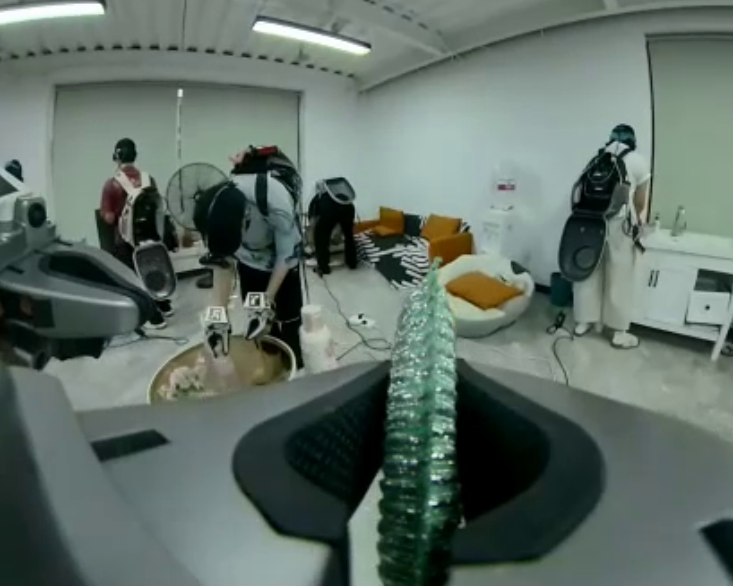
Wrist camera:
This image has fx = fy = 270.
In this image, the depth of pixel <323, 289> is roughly 10.3 ft.
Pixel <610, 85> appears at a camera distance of 4.0 ft.
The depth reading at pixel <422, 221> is 11.6 ft.
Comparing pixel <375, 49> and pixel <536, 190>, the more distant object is pixel <375, 49>.
